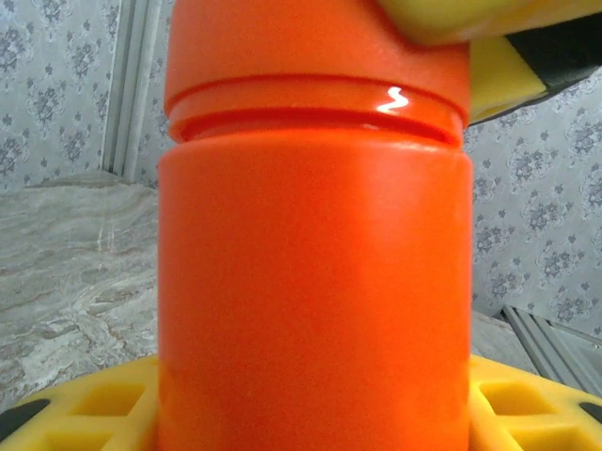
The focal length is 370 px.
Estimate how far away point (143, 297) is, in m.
0.358
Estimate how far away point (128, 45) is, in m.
0.584
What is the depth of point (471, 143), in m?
0.565
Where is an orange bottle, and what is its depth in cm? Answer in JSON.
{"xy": [316, 190], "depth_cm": 4.5}
